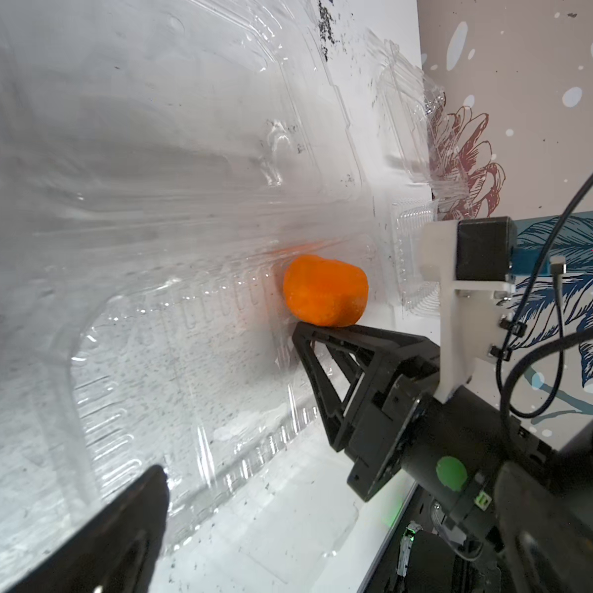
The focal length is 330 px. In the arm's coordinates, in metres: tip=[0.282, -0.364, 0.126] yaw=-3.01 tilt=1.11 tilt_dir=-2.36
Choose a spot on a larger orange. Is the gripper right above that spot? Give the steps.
Larger orange: at (324, 285)
Going straight down, the gripper lands at: (129, 421)
Gap right in the picture ≈ 0.096 m
Gap up in the picture ≈ 0.066 m
Picture right, in the arm's axes = (cos(yaw), sin(yaw)) = (cos(-3.01), sin(-3.01)) = (-0.991, -0.131)
Picture up, in the arm's axes = (-sin(yaw), cos(yaw)) = (0.131, -0.991)
Move = gap right × picture right + gap up × picture up = 0.096 × (-0.991, -0.131) + 0.066 × (0.131, -0.991) = (-0.086, -0.078) m
Target = tip + move = (0.282, -0.364) + (-0.086, -0.078) = (0.196, -0.442) m
Length of the move = √((-0.086)² + (-0.078)²) = 0.116 m
Lined up (within 0.02 m)? 0.116 ≥ 0.02, so no
